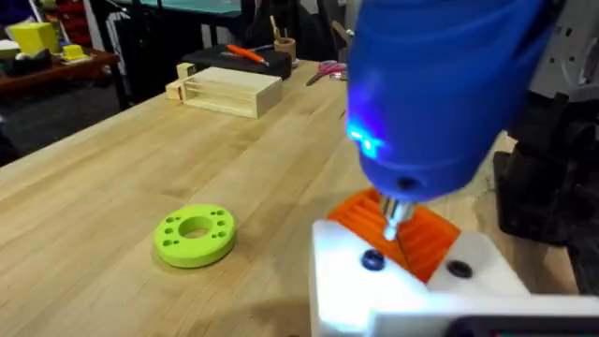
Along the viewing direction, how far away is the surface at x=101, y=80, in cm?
350.6 cm
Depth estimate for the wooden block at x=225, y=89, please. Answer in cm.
70.1 cm
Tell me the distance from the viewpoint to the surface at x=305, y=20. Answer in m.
1.575 m
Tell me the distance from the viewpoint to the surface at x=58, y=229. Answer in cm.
41.1 cm
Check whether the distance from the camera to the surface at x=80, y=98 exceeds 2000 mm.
yep
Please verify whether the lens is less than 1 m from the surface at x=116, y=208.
yep
